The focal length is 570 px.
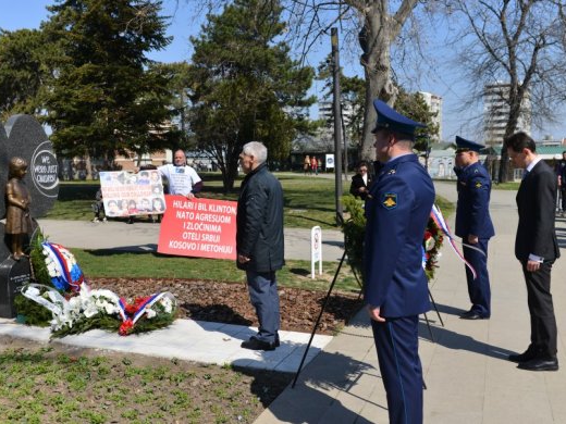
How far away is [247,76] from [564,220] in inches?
715

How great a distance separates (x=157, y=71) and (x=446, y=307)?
23.7 metres

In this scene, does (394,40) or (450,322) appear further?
(394,40)

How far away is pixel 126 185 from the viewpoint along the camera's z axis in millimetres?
12241

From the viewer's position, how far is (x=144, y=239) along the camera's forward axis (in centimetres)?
1330

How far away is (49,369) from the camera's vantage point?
4.89 metres

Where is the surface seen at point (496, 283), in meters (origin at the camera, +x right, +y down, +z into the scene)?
(3.24, 1.08, 8.68)

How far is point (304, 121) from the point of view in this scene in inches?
1479

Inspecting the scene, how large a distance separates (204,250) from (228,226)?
62 centimetres

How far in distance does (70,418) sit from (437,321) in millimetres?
4086

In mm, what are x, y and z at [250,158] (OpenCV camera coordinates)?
(-291, -488, 5209)

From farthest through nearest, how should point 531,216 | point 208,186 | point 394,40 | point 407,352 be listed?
1. point 208,186
2. point 394,40
3. point 531,216
4. point 407,352

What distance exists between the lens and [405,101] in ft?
54.8

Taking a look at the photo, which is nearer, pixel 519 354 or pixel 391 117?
pixel 391 117

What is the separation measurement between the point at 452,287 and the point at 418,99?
10.8 m

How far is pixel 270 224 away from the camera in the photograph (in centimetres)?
522

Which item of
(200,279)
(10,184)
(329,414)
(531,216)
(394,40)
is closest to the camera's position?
(329,414)

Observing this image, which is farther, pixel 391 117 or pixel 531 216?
pixel 531 216

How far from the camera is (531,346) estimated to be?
4978 millimetres

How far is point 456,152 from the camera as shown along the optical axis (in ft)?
21.7

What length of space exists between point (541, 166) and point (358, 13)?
9.62 m

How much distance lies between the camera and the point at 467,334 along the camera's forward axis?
600 centimetres

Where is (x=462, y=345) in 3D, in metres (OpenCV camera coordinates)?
(1.76, 1.31, 5.63)
